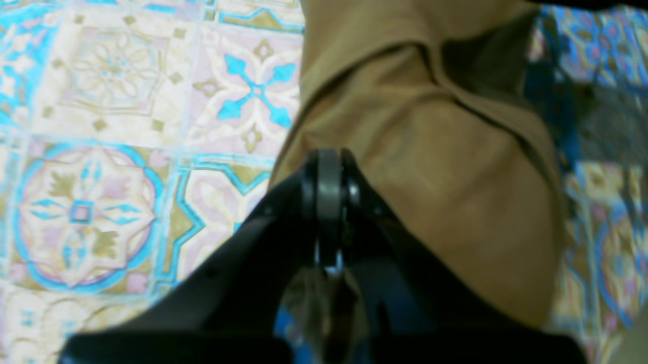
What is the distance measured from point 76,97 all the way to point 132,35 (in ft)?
0.176

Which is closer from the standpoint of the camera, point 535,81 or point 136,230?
point 136,230

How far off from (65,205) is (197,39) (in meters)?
0.131

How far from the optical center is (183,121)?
17.5cm

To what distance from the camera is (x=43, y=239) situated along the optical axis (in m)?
0.152

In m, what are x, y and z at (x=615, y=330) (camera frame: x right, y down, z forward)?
(0.180, 0.092, 0.169)

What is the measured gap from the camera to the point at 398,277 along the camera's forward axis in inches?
2.58

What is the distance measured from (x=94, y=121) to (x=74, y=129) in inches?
0.47

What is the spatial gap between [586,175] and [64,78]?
13.83 inches

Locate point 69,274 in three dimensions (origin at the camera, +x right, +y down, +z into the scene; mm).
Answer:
(-146, 50, 151)

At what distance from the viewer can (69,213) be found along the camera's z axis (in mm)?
156

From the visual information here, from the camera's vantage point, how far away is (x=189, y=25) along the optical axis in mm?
187

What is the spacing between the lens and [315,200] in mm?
95

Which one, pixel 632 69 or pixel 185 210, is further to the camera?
pixel 632 69

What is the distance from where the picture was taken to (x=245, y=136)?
0.583ft

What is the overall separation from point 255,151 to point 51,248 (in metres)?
0.125

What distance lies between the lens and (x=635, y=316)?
172 mm

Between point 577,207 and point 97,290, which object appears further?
point 577,207

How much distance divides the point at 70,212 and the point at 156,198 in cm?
4.7

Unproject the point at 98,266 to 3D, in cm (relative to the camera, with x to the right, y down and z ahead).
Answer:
(-13.1, 4.7, 15.4)

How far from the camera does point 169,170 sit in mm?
168
